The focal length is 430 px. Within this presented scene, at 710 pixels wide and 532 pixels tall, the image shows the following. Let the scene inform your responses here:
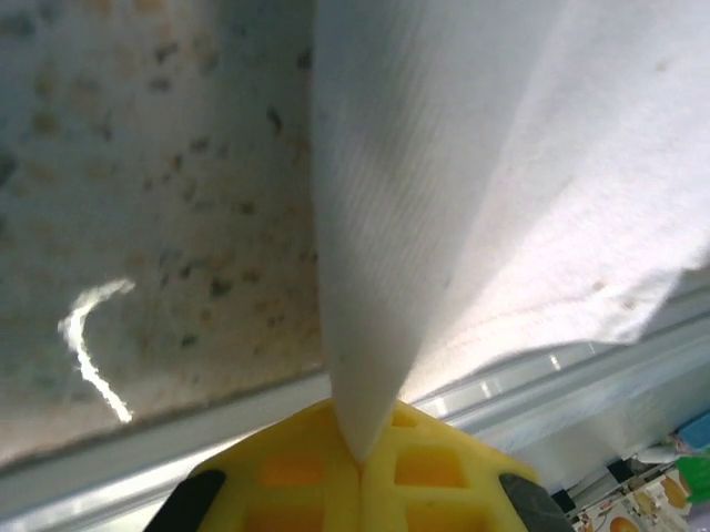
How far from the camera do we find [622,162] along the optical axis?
8.1cm

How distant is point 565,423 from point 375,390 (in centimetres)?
21.0

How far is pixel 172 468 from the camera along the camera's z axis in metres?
0.10

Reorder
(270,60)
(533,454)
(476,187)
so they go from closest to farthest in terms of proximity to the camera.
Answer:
1. (270,60)
2. (476,187)
3. (533,454)

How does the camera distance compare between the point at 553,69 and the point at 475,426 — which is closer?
the point at 553,69

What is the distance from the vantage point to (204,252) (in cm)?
5.9

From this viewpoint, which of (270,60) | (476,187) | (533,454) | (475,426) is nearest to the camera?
(270,60)

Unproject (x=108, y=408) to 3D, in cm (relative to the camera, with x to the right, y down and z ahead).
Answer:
(-4.3, 2.5, 7.5)

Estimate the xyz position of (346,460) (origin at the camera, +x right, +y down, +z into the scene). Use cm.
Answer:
(-0.1, 3.0, 6.5)

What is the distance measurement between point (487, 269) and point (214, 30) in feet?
0.22

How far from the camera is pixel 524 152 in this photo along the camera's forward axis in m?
0.07

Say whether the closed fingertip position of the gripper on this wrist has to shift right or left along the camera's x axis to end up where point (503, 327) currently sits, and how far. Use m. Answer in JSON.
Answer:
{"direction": "right", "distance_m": 0.037}

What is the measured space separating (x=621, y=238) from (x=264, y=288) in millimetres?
84

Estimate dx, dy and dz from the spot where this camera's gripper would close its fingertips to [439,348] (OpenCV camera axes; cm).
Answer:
(1.9, -1.4, 1.2)

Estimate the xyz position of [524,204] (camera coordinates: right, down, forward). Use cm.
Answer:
(3.1, -1.1, 7.9)

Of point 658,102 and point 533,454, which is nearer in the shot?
point 658,102

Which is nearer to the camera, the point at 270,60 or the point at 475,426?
the point at 270,60

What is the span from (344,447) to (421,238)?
0.117 ft

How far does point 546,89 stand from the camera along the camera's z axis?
62mm

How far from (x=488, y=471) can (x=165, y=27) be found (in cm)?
6.7

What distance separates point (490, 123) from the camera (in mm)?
60

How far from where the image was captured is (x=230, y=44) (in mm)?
42

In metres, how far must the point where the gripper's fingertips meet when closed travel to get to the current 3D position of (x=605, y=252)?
0.07

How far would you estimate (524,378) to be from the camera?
158mm

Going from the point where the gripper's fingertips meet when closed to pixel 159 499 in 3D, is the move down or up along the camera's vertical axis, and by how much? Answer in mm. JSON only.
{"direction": "down", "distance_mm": 25}

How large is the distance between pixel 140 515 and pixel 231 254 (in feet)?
0.30

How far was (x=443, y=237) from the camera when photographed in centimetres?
6.9
